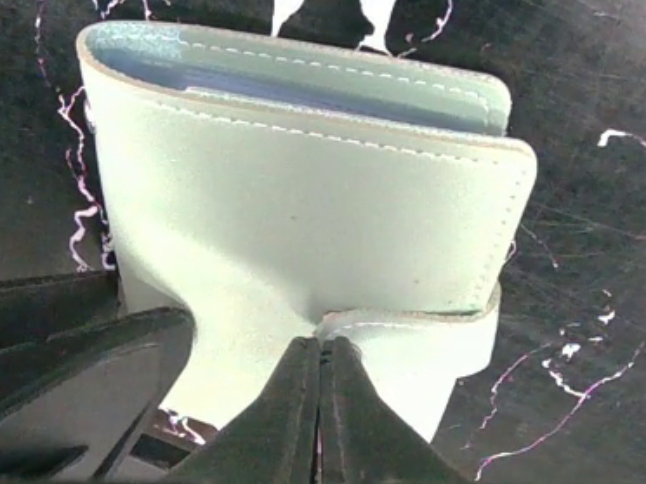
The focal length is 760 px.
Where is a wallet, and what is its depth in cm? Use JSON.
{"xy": [315, 170], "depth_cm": 13.0}
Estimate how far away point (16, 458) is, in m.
0.129
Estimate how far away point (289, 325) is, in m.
0.162
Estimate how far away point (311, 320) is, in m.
0.159
